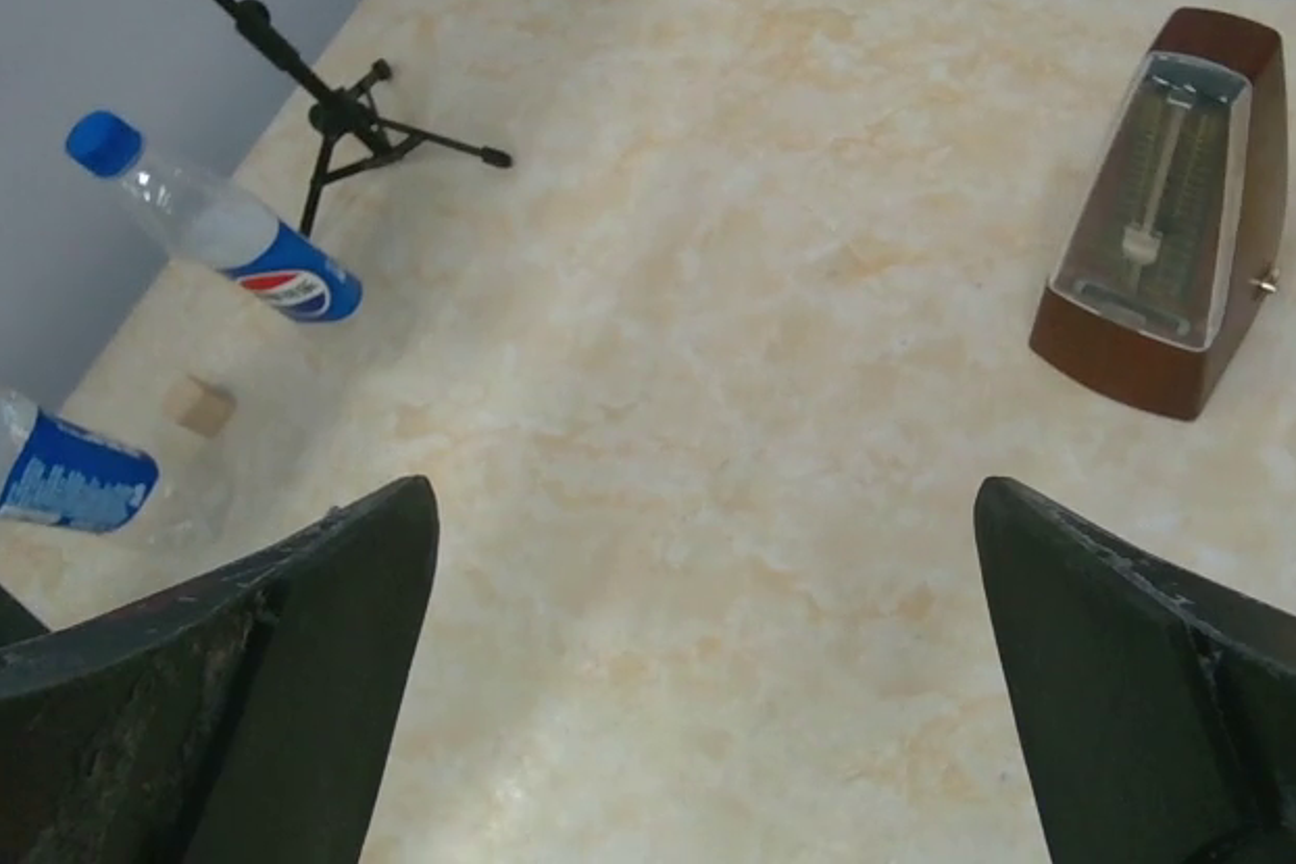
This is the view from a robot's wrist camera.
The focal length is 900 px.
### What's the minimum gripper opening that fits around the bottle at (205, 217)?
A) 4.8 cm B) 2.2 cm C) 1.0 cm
A) 4.8 cm

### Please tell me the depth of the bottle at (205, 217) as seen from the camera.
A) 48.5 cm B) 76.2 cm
A) 48.5 cm

